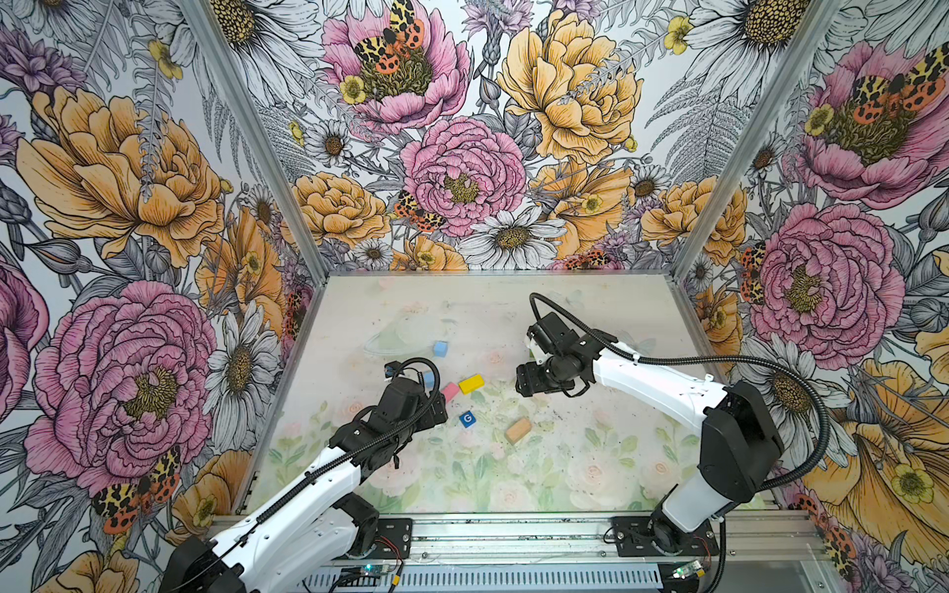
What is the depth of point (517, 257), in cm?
123.6
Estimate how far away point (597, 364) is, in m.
0.592
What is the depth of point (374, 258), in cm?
124.3
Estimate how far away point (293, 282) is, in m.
1.113
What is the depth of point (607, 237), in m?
1.177
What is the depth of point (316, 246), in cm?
118.7
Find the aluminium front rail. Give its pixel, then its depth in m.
(565, 543), 0.758 m
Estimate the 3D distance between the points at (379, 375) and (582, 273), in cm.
74.3
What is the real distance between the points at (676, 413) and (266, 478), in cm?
85.0
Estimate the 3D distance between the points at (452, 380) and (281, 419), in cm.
42.7
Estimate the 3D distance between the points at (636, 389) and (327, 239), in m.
1.003
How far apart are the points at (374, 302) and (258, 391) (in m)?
0.392
